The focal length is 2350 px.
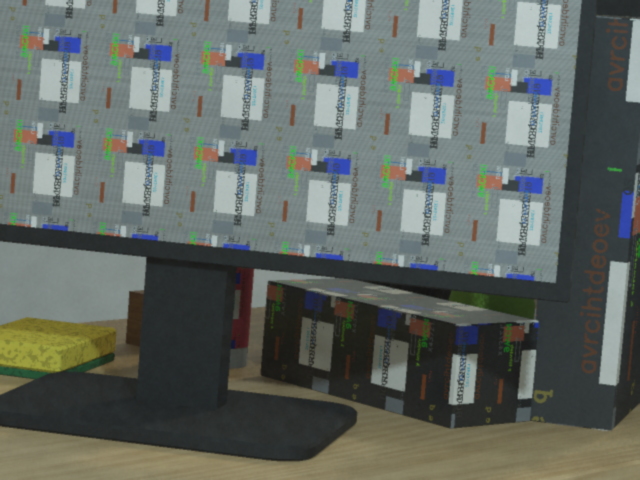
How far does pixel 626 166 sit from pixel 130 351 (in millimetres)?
424

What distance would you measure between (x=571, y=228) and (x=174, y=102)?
0.267 m

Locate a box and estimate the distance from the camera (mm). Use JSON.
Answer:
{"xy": [400, 351], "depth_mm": 1617}

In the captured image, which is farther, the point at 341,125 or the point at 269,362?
the point at 269,362

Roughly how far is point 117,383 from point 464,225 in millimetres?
281

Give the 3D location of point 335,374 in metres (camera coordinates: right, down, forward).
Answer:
(0.011, 0.096, 1.668)

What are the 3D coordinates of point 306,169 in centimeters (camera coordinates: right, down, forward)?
(-0.9, -4.5, 149.1)

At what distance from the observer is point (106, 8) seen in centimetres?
151.1

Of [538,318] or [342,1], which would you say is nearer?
[342,1]

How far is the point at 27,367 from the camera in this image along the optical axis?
5.385 feet

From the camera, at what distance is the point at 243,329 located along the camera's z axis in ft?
5.754

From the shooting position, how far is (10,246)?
449.7 centimetres

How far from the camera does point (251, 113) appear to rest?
1.496 meters

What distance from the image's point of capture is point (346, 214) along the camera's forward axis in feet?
4.881

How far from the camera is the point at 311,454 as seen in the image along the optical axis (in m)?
1.442

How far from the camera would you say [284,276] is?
14.984 feet

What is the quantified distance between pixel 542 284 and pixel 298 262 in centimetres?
15.7

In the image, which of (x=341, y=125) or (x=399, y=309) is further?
(x=399, y=309)
